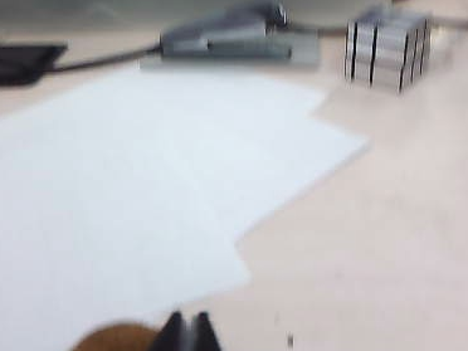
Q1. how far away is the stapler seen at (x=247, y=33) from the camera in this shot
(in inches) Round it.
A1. 23 inches

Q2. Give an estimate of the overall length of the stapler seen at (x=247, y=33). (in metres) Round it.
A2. 0.16 metres

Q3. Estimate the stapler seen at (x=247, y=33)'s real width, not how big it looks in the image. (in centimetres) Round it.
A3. 5 centimetres

